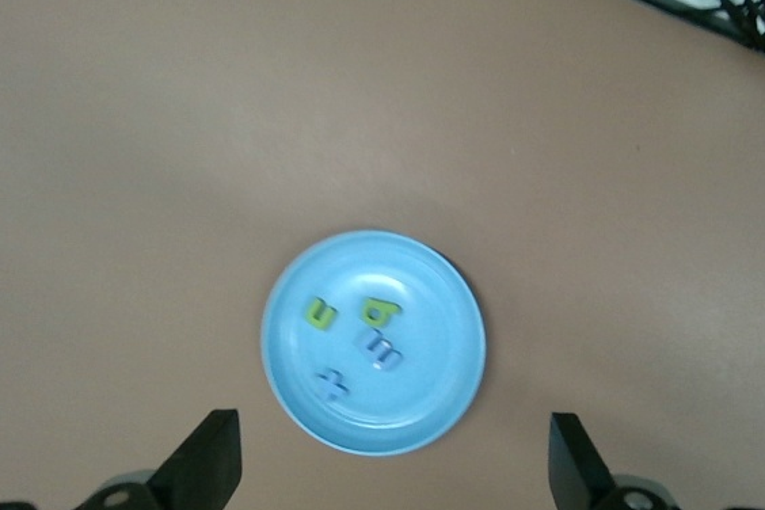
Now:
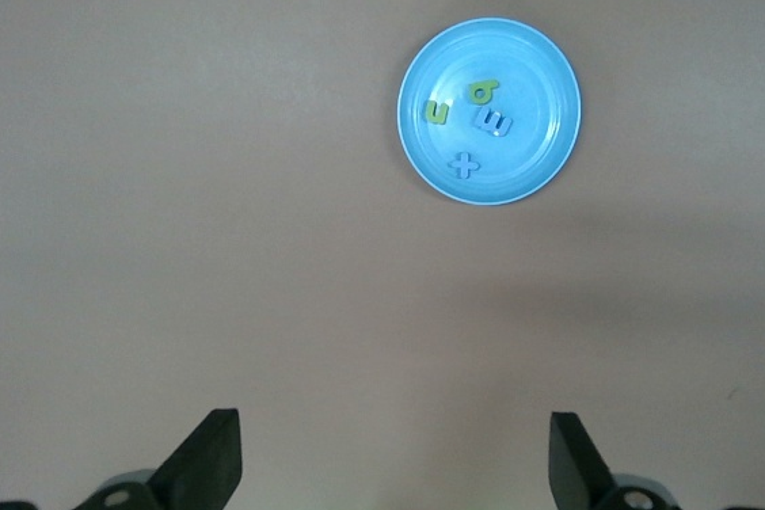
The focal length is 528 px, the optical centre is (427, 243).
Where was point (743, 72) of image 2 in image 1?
[688, 407]
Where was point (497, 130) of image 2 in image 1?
[379, 363]
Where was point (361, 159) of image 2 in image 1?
[220, 331]
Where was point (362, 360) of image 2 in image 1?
out of view
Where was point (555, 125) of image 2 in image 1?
[449, 379]
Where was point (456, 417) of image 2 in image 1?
out of view
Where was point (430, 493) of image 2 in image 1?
out of view
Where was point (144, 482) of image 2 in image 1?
on the gripper
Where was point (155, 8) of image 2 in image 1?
[73, 89]
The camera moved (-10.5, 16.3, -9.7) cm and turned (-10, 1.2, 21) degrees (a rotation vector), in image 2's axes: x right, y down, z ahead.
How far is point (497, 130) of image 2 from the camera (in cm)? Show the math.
Same point in image 1: (379, 363)
Lens distortion: small
With the camera's turn undone = (379, 363) rotated by (10, -1.2, -21) degrees = (398, 282)
Shift in y = 282 - 130 = 152 px
Pixels from centre = 282 - 243 = 39 px
Depth = (focal length · move down - pixels from centre · move ahead) / shift = (528 · 16.3 - 39 · (-9.7)) / 152 = (8606.4 - (-378.3)) / 152 = 8984.7 / 152 = 59.1 cm
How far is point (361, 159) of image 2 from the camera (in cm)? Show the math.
Same point in image 1: (220, 331)
Lens distortion: small
With the camera's turn undone = (220, 331) rotated by (10, -1.2, -21) degrees = (241, 309)
Shift in y = 309 - 159 = 150 px
Pixels from centre = 309 - 243 = 66 px
Depth = (focal length · move down - pixels from centre · move ahead) / shift = (528 · 16.3 - 66 · (-9.7)) / 150 = (8606.4 - (-640.2)) / 150 = 9246.6 / 150 = 61.6 cm
